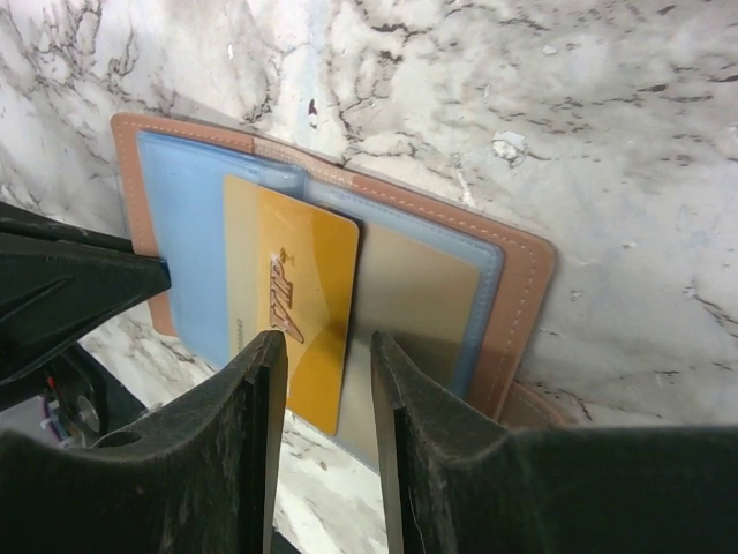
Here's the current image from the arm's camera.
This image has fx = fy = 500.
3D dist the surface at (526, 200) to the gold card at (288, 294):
8 centimetres.
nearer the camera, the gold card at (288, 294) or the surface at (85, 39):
The gold card at (288, 294).
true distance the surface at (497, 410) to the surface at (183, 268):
13 centimetres.
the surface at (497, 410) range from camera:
14 centimetres.
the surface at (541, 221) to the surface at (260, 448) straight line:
8 centimetres.
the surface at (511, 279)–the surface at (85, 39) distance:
21 centimetres.
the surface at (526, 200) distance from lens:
12 centimetres.
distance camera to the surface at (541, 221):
12 centimetres.
